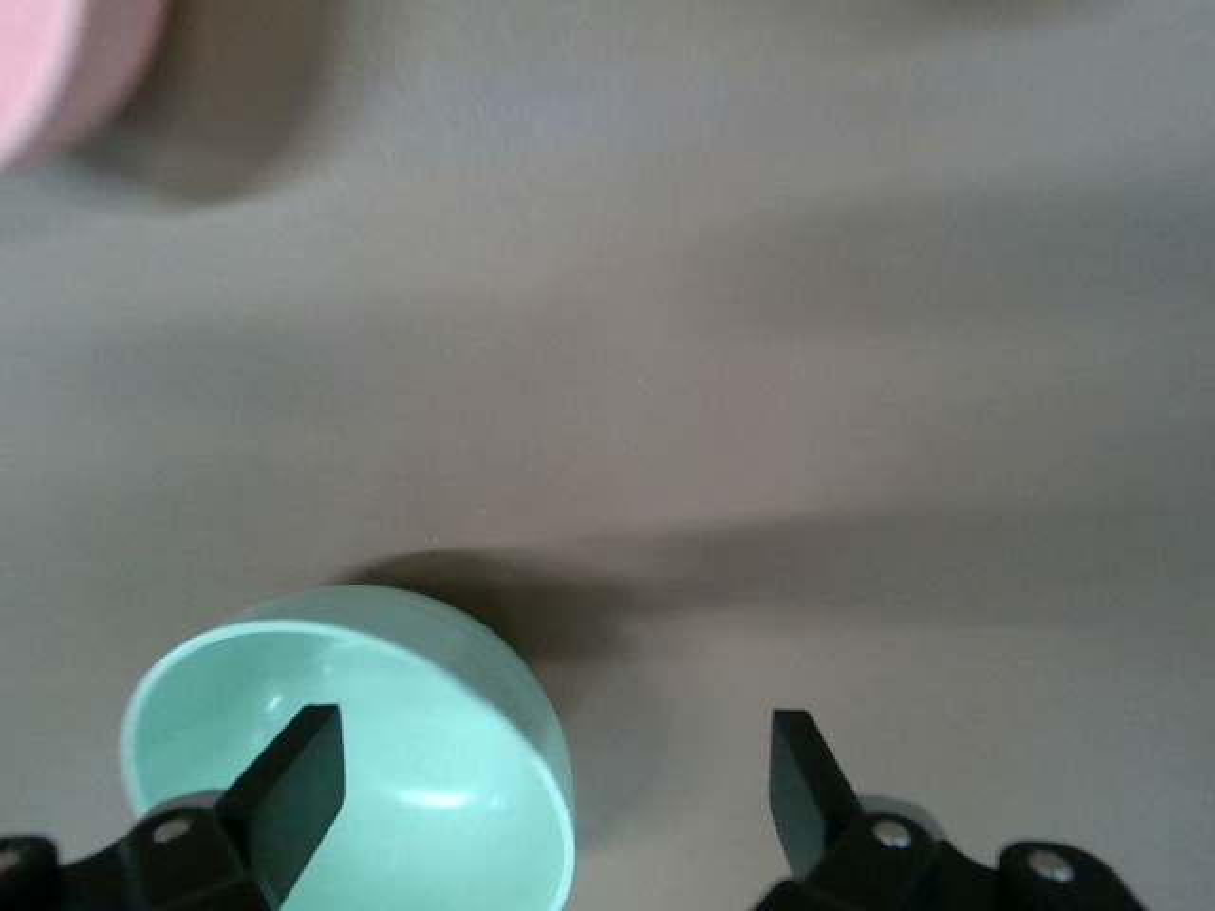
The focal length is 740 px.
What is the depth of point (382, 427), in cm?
22.5
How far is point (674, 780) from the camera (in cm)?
26.1
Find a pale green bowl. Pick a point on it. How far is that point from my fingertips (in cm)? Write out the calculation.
Where the fingertips would meet: at (563, 725), depth ≈ 16.4 cm
Pale green bowl: at (452, 820), depth ≈ 26.1 cm
Ahead = object depth − fingertip depth = 26.1 − 16.4 = 9.7 cm
Right of the fingertips ≈ -4.6 cm
Down from the fingertips ≈ 7.0 cm
Straight-line distance = √(ahead² + right² + down²) = √(9.7² + (-4.6)² + 7.0²) = 12.8 cm
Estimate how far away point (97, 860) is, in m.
0.104
